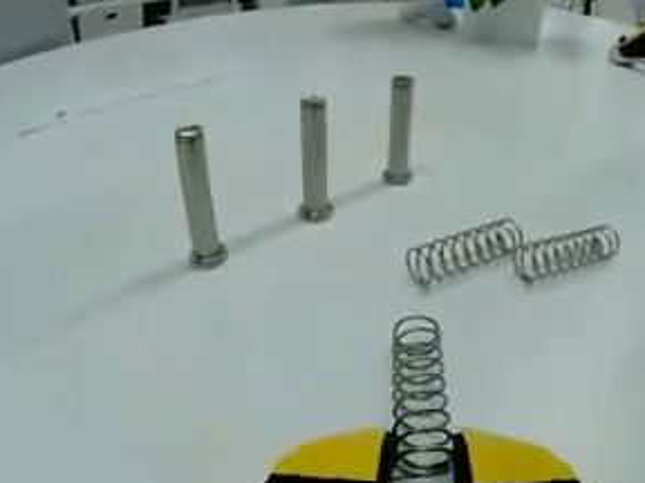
Determine the distance from the spot at pixel column 466, row 282 to the pins at column 314, row 157.
a) 9 centimeters b) 18 centimeters c) 38 centimeters d) 4 centimeters
Answer: a
Ranking the pins at column 314, row 157 and the spot at pixel column 314, row 36 by distance from the camera, which comes out farther?
a) the spot at pixel column 314, row 36 b) the pins at column 314, row 157
Answer: a
Which one is closer up, the spot at pixel column 482, row 97 or the spot at pixel column 466, row 282?
a) the spot at pixel column 466, row 282 b) the spot at pixel column 482, row 97
Answer: a
Give me the direct distance from the spot at pixel column 462, row 72 to the spot at pixel column 482, row 97.
a) 5 centimeters b) 22 centimeters c) 10 centimeters d) 46 centimeters
Answer: c
What margin of depth does the spot at pixel column 162, row 269 have over the spot at pixel column 213, row 372?
a) 5 centimeters b) 10 centimeters
Answer: a
I'd like to know the distance between the spot at pixel column 155, row 135 and the spot at pixel column 162, row 269.
a) 45 centimeters b) 28 centimeters c) 18 centimeters
Answer: c
Ranking the spot at pixel column 155, row 135 and the spot at pixel column 462, row 72 by distance from the camera, which comes out farther?
a) the spot at pixel column 155, row 135 b) the spot at pixel column 462, row 72
Answer: b
How long would a straight line from the spot at pixel column 213, row 372 to the spot at pixel column 314, row 36 be?
a) 290 centimeters b) 139 centimeters c) 609 centimeters d) 66 centimeters
Answer: d
